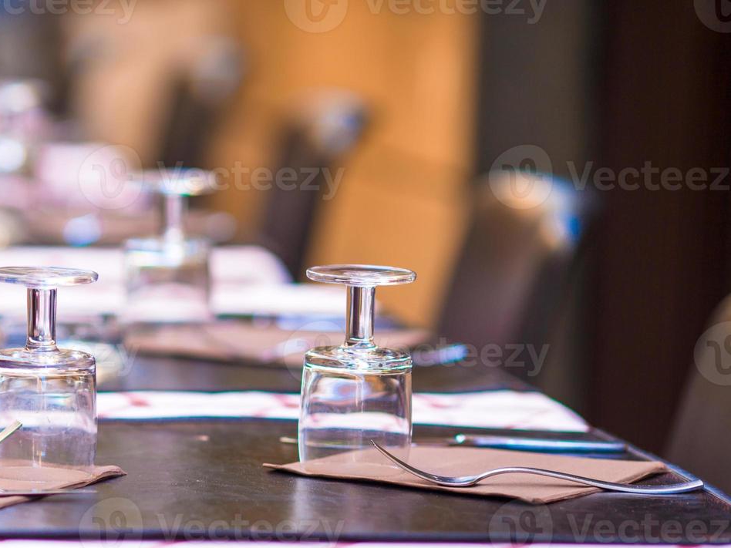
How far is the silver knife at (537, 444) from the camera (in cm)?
245.1
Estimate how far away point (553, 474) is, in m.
2.316
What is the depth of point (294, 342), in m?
2.827
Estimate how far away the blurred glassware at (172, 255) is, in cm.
286.3
